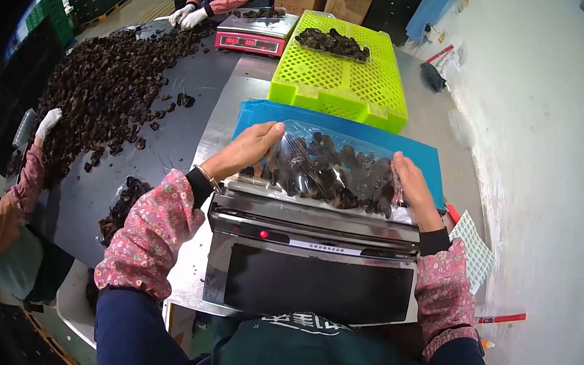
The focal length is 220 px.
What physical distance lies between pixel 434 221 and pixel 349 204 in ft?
0.493

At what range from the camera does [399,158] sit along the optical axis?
35.3 cm

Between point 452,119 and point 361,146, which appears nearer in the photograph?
point 361,146

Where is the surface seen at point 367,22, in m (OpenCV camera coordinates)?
(0.551, -1.259, 1.289)

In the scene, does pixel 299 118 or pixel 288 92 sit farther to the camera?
pixel 288 92

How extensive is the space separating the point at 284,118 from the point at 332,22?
1.781ft

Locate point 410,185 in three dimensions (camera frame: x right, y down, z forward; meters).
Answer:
(0.196, 0.003, 0.326)

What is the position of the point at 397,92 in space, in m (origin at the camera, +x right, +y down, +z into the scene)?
(0.297, -0.263, 0.538)

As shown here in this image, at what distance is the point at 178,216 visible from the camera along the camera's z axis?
267 millimetres

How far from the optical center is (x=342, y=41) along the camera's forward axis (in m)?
0.546

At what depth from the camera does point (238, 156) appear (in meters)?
0.305

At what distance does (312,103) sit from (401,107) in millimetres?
245

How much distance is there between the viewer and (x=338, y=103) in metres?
0.525

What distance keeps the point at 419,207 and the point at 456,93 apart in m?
0.983

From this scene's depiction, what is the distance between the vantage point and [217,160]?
0.976ft

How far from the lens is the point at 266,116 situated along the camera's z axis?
1.492 feet

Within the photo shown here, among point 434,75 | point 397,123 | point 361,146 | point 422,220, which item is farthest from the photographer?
point 434,75

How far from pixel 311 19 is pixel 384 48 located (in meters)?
0.294

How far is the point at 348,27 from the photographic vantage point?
0.657 meters

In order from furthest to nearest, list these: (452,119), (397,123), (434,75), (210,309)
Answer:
(434,75) > (452,119) > (397,123) > (210,309)

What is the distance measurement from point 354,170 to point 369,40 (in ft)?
1.971

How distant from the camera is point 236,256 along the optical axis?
0.381 metres
